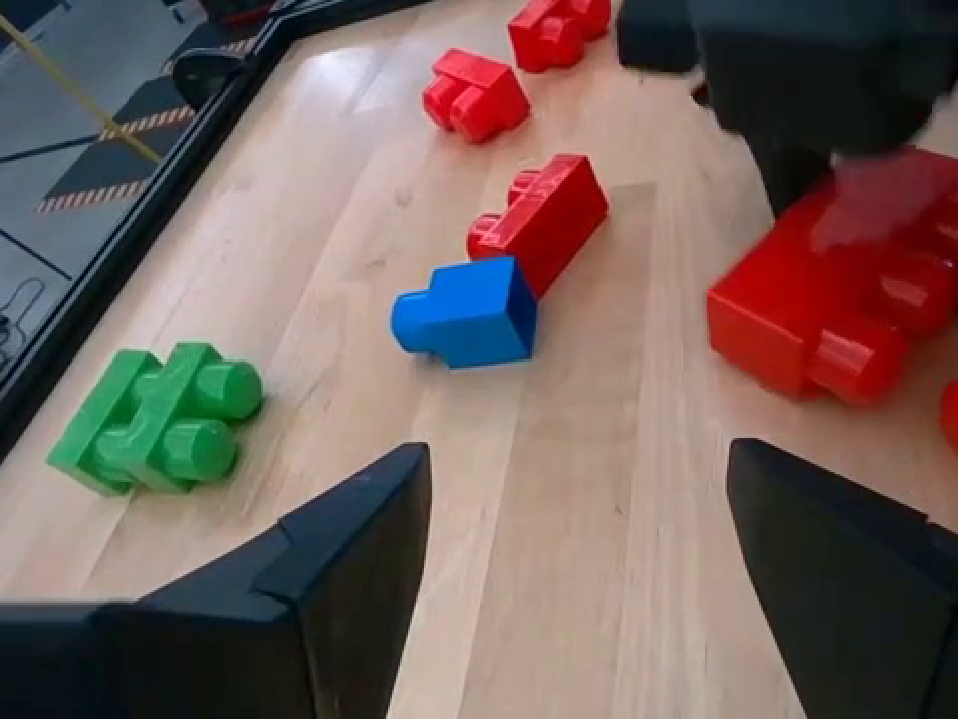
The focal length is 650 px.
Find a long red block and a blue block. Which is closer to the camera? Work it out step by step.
Long red block: pixel (476, 101), depth ~ 37.1 cm
Blue block: pixel (462, 322), depth ~ 26.1 cm
Compare the depths: 26.1 < 37.1
Closer: blue block
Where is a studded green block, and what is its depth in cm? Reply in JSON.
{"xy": [145, 438], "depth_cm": 28.1}
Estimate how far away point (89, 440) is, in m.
0.29
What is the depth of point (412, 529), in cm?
9.3
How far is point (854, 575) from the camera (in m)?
0.07
